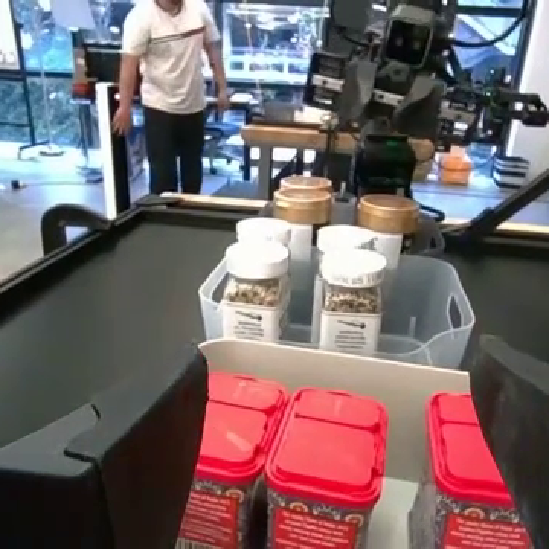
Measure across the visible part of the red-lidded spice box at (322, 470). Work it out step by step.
True size ≈ 4.9 cm
Edge pixels: (266, 467), (383, 474)
Size in the image = √((383 − 266)² + (474 − 467)²) = 117 px
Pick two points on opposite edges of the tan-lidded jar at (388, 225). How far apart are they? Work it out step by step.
True size ≈ 6.8 cm
Edge pixels: (388, 195), (388, 267)
Size in the image = 267 − 195 = 72 px
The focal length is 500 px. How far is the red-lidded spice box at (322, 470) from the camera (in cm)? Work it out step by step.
Distance = focal length × true size / size in the image = 500 × 4.9 / 117 = 20.9 cm
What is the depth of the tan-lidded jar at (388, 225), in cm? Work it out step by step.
Distance = focal length × true size / size in the image = 500 × 6.8 / 72 = 47.2 cm
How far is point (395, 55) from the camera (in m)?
0.474
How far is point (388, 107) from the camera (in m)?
0.491
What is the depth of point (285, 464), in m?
0.202
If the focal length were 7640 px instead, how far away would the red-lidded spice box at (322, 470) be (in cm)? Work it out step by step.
Distance = focal length × true size / size in the image = 7640 × 4.9 / 117 = 320.0 cm
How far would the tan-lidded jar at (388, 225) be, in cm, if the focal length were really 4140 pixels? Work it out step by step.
Distance = focal length × true size / size in the image = 4140 × 6.8 / 72 = 391.0 cm
